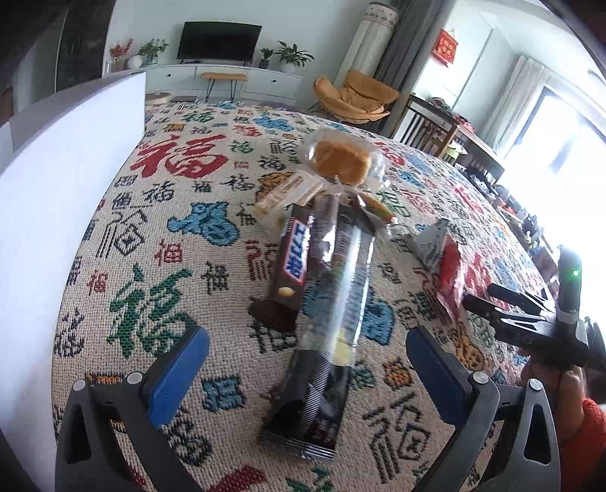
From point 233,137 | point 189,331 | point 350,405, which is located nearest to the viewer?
point 189,331

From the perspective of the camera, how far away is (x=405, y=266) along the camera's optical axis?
8.66 inches

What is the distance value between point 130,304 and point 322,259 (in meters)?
0.14

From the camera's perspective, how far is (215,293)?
143mm

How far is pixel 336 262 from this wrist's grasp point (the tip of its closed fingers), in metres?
0.06

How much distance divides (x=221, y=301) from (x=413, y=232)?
23.4 cm

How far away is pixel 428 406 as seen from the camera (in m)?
0.13

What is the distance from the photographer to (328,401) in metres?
0.11

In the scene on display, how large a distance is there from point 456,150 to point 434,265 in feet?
7.05

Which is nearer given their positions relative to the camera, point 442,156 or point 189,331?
point 189,331

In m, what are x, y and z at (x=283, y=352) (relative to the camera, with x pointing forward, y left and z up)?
(0.134, 0.014, -0.056)

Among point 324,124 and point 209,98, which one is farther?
point 209,98

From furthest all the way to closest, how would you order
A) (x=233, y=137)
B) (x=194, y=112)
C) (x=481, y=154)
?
(x=481, y=154) → (x=194, y=112) → (x=233, y=137)

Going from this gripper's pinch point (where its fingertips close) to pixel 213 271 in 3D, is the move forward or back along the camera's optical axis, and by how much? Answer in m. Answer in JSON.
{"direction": "forward", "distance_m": 0.022}

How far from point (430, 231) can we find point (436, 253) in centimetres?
2.5

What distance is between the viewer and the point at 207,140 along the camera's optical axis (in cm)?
26.5

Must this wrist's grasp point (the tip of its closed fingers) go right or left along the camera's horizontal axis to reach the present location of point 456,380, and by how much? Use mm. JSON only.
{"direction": "right", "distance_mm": 54}

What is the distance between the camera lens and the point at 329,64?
2.03 m

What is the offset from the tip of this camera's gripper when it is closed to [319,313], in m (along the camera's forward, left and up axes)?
(0.015, -0.008, 0.001)

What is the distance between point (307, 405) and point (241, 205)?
0.17 meters

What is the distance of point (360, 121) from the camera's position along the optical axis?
5.531 feet

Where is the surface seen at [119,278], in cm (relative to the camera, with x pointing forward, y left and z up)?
(12.2, 12.9, -1.2)

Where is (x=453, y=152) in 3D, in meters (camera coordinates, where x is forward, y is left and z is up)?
(1.677, -1.355, 0.998)

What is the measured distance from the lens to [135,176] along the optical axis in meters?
0.18

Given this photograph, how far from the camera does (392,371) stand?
14.4cm

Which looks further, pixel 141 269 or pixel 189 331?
pixel 141 269

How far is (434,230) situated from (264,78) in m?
2.66
